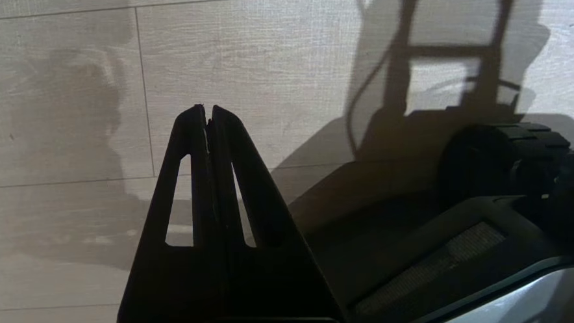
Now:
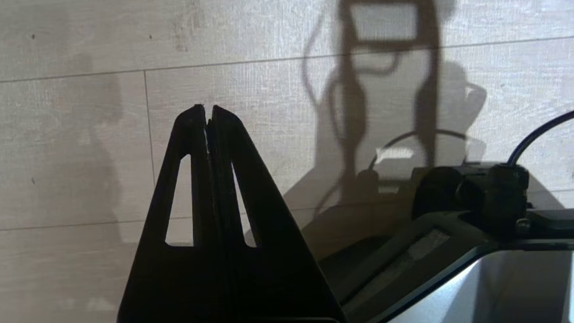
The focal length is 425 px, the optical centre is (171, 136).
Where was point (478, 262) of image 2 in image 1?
[542, 279]
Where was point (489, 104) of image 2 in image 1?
[550, 48]
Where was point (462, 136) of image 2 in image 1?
[514, 87]
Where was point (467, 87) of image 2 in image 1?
[528, 27]
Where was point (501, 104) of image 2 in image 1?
[565, 48]
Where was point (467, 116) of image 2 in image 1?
[520, 63]
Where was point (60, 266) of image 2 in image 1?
[49, 224]
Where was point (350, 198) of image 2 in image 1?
[369, 154]
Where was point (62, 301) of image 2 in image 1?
[53, 258]
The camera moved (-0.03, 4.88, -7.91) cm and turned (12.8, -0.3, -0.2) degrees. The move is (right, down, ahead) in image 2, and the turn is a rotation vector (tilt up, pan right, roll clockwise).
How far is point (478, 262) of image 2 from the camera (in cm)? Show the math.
Match in image 1: (542, 279)
Lens distortion: small
Without the rotation = (542, 279) rotated by (-12.8, 0.3, 0.2) degrees = (587, 398)
Shift in y = 398 - 262 = 136 px
Pixels from centre = 398 - 136 = 262 px
Depth = (focal length × move down - pixels from centre × move ahead) / shift = (425 × 4.88 - 262 × (-7.91)) / 136 = (2074 - (-2072.42)) / 136 = 4146.42 / 136 = 30.5 cm
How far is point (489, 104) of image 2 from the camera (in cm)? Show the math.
Match in image 1: (550, 48)
Lens distortion: small
Without the rotation = (550, 48) rotated by (-12.8, 0.3, 0.2) degrees = (546, 145)
Shift in x = 546 - 489 = 57 px
Pixels from centre = 546 - 171 = 375 px
Depth = (focal length × move right - pixels from centre × move ahead) / shift = (425 × (-0.03) - 375 × (-7.91)) / 57 = (-12.75 - (-2966.25)) / 57 = 2953.5 / 57 = 51.8 cm
